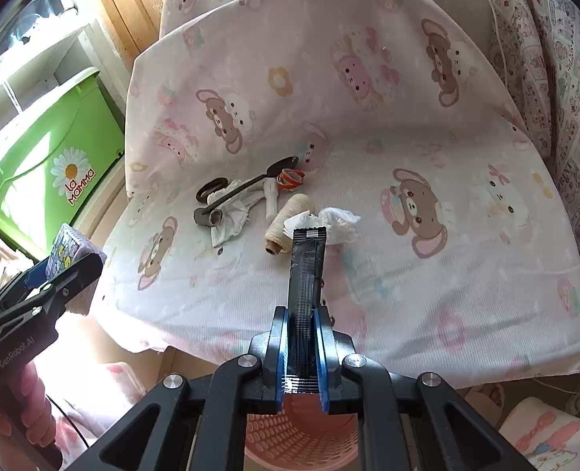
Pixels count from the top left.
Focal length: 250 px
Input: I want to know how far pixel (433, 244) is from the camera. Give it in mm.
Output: 158 millimeters
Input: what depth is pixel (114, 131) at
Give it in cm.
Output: 48.5 centimeters
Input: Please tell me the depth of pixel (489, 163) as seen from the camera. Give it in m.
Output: 0.185 meters
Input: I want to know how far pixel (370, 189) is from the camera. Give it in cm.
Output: 21.0 centimeters
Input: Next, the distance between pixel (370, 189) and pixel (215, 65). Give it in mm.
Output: 215 millimeters
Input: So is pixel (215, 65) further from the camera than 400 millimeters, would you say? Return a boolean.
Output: false
